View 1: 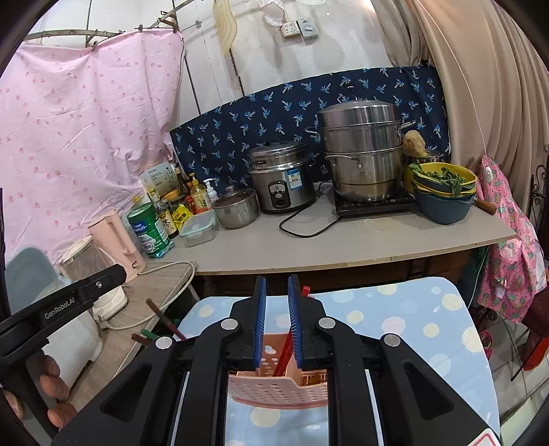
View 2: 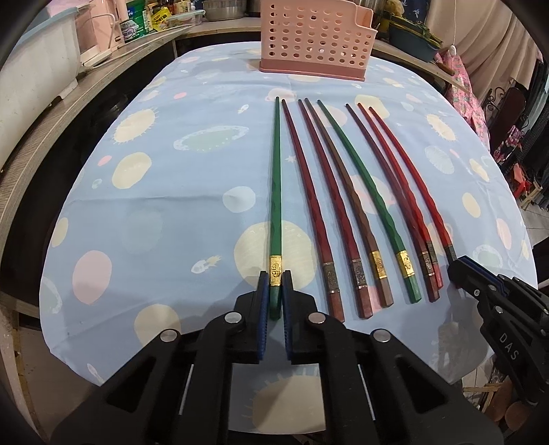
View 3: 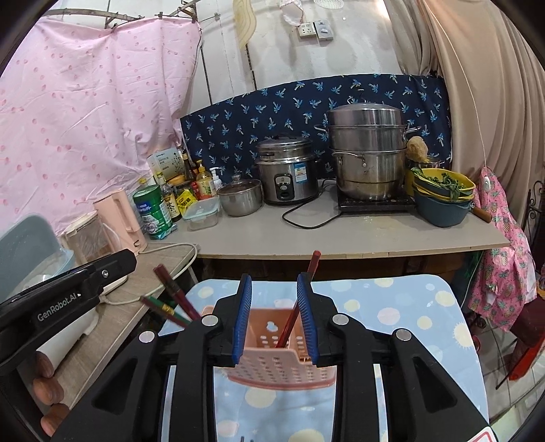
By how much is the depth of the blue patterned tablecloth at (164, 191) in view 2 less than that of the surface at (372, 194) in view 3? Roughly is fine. 49 cm
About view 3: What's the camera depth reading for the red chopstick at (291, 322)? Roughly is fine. ~25 cm
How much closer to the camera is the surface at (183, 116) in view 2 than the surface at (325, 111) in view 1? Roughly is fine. 37 cm
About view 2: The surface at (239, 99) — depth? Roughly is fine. ~23 cm
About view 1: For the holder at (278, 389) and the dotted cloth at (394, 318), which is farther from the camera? The dotted cloth
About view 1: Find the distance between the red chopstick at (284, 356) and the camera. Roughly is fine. ~24 cm
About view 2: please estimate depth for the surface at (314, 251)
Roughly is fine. ~14 cm
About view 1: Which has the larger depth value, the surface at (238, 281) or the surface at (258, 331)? The surface at (238, 281)
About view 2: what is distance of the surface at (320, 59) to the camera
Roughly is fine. ~26 cm
